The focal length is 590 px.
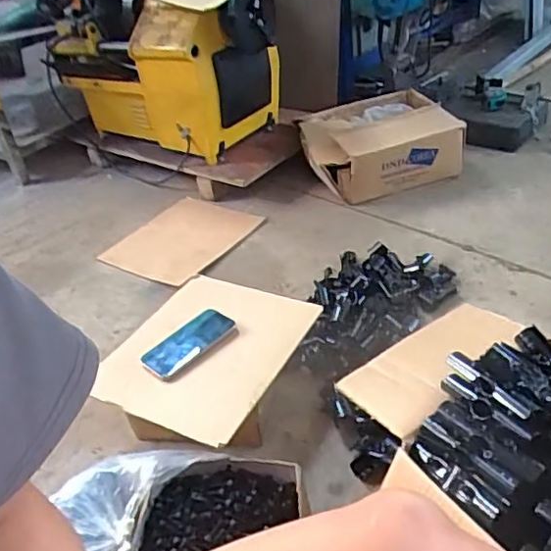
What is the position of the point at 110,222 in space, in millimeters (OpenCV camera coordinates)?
(-430, -140, 1561)

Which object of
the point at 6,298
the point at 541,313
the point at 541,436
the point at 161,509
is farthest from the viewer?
the point at 541,313

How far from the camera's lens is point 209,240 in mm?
1368

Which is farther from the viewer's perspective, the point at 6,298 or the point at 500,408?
the point at 500,408

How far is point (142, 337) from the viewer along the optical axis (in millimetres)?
949

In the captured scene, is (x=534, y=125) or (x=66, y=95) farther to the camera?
(x=66, y=95)

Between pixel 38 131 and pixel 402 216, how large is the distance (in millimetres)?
1172

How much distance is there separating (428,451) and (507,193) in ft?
3.030

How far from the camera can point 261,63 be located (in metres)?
1.507

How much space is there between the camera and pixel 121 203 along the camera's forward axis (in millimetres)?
1633

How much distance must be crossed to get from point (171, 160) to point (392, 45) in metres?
0.755

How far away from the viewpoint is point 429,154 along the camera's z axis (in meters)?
1.383

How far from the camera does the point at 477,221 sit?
1.320m

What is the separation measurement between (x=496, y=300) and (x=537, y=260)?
150 mm

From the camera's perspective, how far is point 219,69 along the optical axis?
4.698 ft

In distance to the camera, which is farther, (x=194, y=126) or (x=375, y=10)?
(x=375, y=10)

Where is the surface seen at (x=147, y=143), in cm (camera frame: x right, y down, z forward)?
(-35.9, -37.1, 167.2)

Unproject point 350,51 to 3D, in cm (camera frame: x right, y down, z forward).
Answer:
(25.7, -76.8, 199.9)

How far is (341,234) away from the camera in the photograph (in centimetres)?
135.3

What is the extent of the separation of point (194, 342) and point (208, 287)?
0.154 meters

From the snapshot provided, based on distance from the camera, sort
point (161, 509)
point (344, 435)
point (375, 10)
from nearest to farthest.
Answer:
1. point (161, 509)
2. point (344, 435)
3. point (375, 10)

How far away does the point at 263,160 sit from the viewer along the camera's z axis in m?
1.560

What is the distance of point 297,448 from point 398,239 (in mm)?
576
